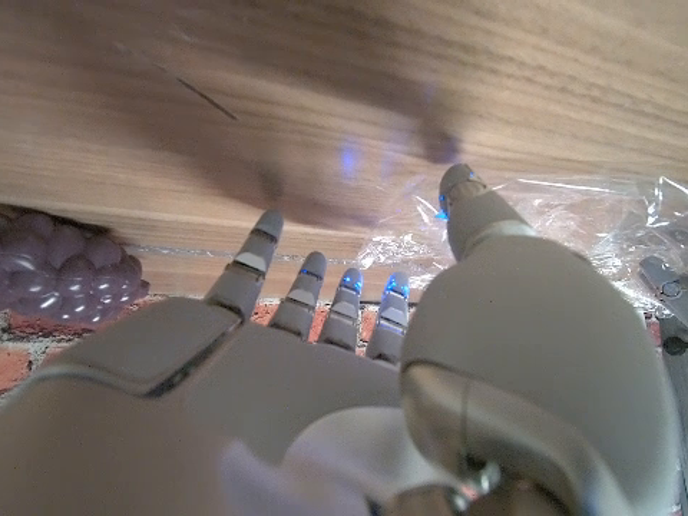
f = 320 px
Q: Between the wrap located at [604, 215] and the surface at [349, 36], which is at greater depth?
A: wrap located at [604, 215]
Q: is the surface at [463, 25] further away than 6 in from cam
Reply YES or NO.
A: NO
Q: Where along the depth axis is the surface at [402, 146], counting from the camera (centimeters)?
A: 13.4
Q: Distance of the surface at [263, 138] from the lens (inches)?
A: 5.2
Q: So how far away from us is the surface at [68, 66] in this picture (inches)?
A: 4.0
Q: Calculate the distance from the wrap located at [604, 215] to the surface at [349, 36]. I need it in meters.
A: 0.173
